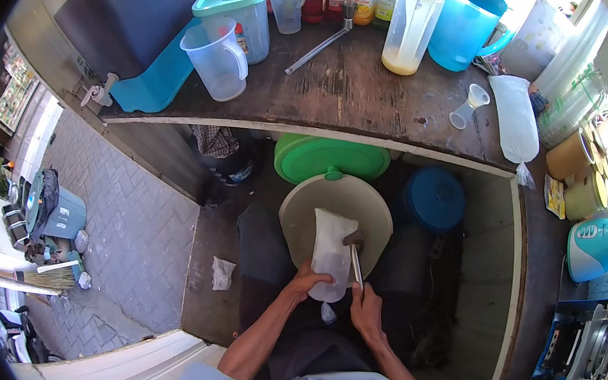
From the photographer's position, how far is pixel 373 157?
2.107 ft

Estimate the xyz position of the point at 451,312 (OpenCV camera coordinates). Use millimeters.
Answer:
(775, 658, 926)

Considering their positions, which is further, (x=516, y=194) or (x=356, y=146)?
(x=356, y=146)

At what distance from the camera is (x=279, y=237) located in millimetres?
592

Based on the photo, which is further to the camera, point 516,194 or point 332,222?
point 332,222

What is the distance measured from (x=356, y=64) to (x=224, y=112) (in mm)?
275

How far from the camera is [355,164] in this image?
2.215 feet

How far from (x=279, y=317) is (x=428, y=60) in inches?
26.20

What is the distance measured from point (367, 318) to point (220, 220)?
0.969 meters

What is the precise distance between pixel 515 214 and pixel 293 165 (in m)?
0.594

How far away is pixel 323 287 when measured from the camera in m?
0.496

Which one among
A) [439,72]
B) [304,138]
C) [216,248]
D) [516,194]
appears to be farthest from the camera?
[216,248]

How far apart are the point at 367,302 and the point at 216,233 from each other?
3.075 feet

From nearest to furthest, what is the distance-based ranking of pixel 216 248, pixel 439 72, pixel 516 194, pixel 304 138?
pixel 516 194 < pixel 439 72 < pixel 304 138 < pixel 216 248

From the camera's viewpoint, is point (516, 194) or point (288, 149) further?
point (288, 149)

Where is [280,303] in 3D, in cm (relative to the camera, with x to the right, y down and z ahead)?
(-5.2, 24.3, 45.6)

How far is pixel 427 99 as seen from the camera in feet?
1.245

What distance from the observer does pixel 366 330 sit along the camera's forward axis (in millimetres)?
400

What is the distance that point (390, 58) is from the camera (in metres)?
0.371

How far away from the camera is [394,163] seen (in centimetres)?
124.3

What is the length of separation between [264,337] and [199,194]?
929 mm

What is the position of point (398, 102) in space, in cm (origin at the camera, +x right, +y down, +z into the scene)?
(16.9, -16.1, 37.7)

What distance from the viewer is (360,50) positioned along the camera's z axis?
0.429 metres
